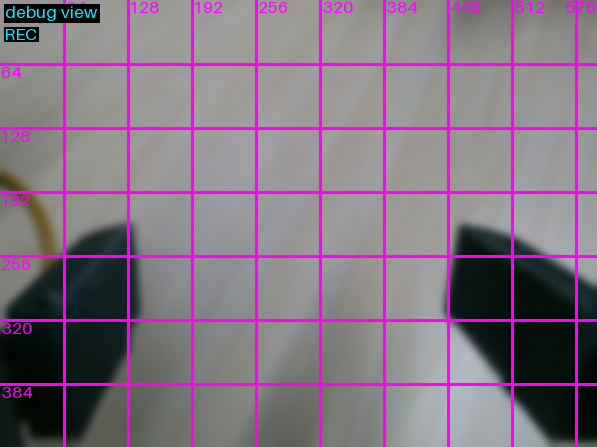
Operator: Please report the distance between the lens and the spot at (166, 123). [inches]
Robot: 8.9
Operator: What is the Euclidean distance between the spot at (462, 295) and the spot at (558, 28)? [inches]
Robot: 10.6
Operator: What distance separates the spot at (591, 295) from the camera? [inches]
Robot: 2.8
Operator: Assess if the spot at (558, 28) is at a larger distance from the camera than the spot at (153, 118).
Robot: yes
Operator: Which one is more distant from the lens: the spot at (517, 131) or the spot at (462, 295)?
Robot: spot at (517, 131)
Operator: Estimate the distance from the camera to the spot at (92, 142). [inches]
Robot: 8.4
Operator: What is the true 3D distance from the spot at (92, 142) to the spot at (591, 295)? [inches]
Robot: 8.6
